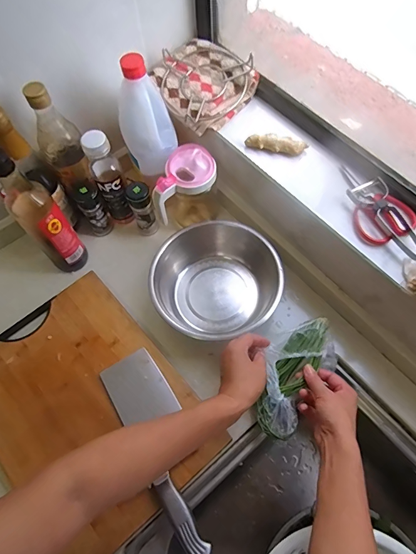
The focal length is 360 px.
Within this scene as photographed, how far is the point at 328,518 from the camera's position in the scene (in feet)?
1.249

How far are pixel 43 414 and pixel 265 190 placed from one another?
53.6 cm

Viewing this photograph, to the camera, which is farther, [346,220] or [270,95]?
[270,95]

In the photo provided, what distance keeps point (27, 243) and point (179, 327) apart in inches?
14.90

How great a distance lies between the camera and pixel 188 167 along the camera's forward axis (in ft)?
2.016

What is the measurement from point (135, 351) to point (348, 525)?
379mm

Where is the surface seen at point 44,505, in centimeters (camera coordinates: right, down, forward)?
(-14.6, 20.6, 31.5)

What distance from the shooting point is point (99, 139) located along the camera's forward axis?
1.890ft

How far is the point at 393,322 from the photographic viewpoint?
21.96 inches

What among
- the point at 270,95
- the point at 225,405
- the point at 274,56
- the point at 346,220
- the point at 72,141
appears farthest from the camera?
the point at 274,56

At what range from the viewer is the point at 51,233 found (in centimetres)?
58.7

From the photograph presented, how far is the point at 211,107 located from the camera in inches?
24.79

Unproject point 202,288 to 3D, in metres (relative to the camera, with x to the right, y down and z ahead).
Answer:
(-0.009, 0.023, 0.657)

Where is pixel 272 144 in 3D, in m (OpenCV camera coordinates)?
(0.105, -0.210, 0.591)

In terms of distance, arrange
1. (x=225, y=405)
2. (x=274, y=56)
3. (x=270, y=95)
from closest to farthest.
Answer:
(x=225, y=405) < (x=270, y=95) < (x=274, y=56)

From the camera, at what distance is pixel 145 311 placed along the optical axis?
637mm

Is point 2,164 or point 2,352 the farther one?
point 2,352

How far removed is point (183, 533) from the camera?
17.74 inches

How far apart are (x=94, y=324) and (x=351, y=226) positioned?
443 millimetres

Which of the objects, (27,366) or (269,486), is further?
(269,486)

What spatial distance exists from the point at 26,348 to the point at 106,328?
5.27 inches

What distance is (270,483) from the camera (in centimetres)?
68.3

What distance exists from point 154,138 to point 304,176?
0.833ft
